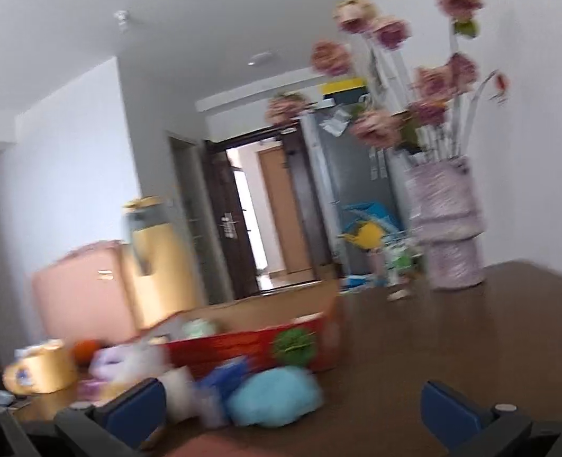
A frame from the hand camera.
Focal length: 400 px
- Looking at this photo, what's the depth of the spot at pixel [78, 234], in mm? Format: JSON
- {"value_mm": 3218}
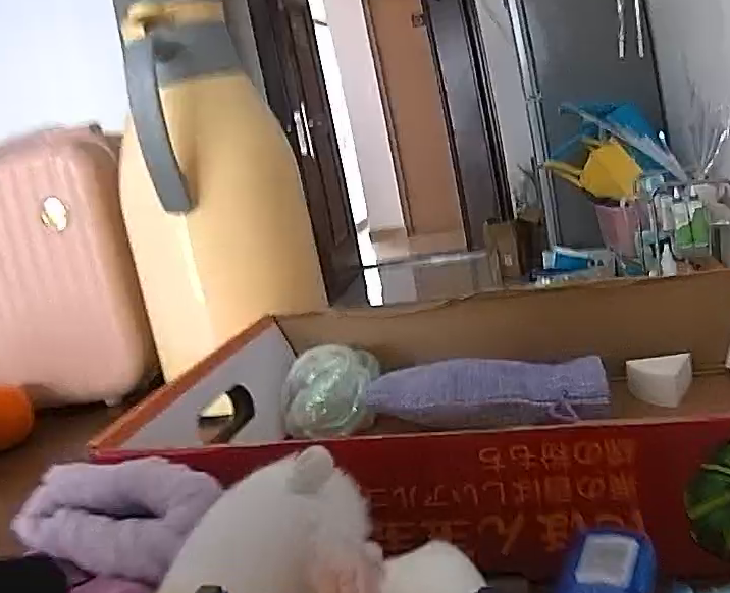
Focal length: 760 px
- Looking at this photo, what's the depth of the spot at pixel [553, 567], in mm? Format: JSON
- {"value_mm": 281}
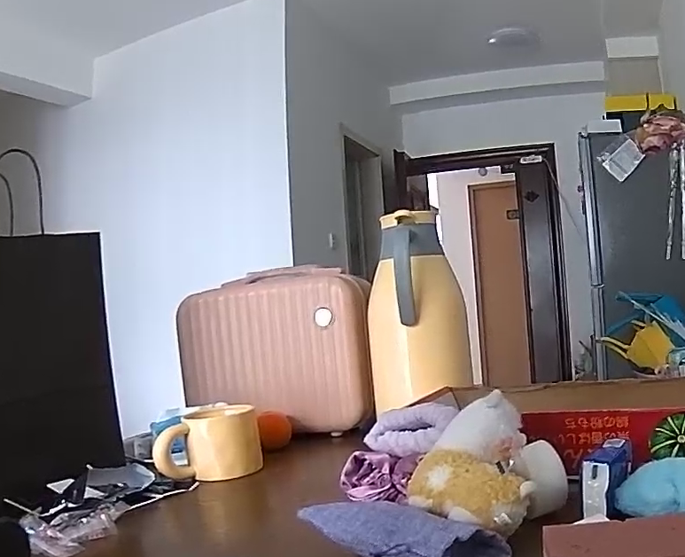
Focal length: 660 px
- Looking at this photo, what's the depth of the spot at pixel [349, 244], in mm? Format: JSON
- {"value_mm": 4285}
